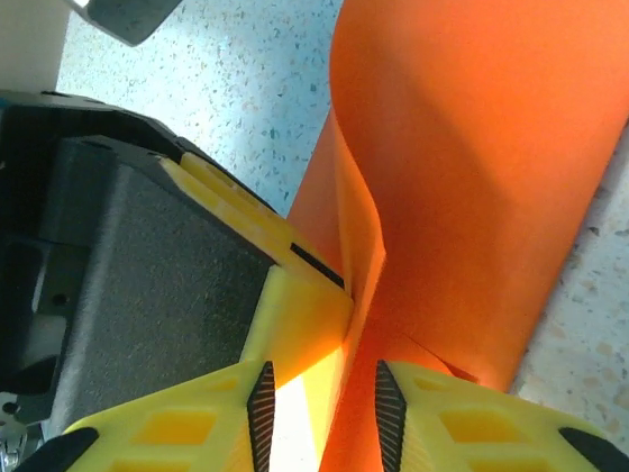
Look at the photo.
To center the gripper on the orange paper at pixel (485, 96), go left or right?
Right, no doubt.

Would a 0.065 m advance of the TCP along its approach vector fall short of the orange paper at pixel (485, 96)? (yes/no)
no

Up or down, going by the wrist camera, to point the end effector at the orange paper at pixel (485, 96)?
Up from the camera's view.

